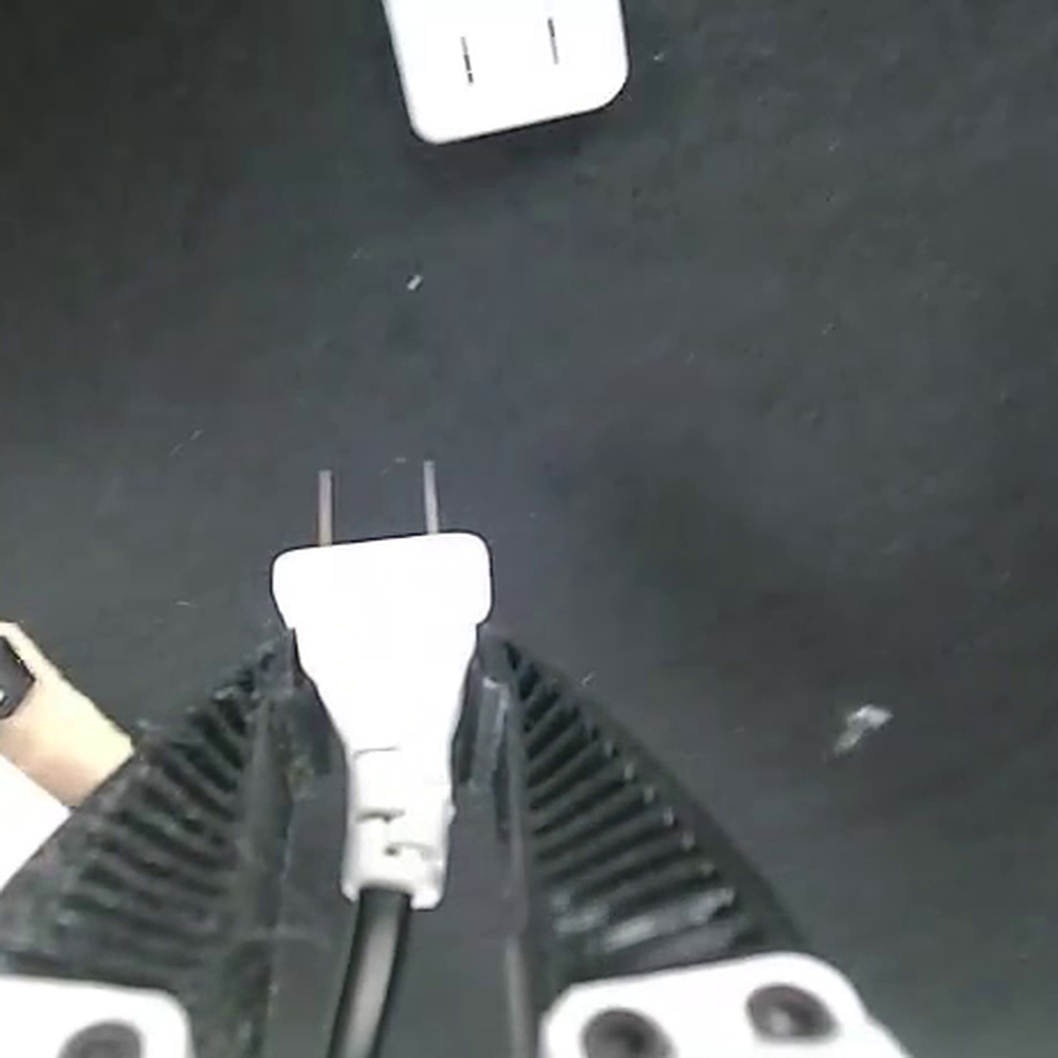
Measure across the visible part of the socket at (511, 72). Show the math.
True size ≈ 3.2 cm
Edges: (399, 72), (628, 72)
Size in pixels = 628 - 399 = 229 px
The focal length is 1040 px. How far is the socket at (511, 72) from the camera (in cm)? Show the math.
Depth = focal length · true size / size in pixels = 1040 · 3.2 / 229 = 14.5 cm
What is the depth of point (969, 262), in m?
0.17
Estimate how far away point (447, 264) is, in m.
0.18
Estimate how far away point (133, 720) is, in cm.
23.1
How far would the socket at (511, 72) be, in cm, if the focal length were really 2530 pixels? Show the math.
Depth = focal length · true size / size in pixels = 2530 · 3.2 / 229 = 35.4 cm
